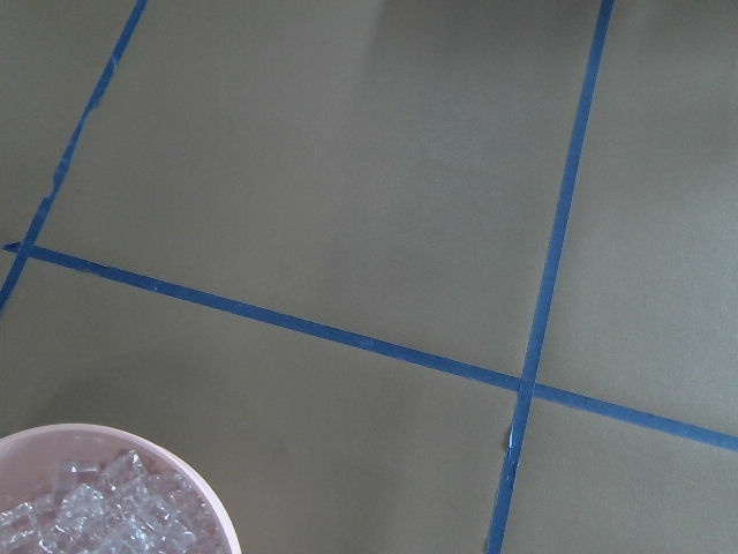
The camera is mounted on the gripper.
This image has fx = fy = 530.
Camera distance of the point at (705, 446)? 37.2 centimetres
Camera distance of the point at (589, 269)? 40.6 centimetres
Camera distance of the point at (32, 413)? 38.9 centimetres
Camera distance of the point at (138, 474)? 33.8 centimetres
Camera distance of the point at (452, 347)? 39.4 centimetres
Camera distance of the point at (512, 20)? 46.3 centimetres
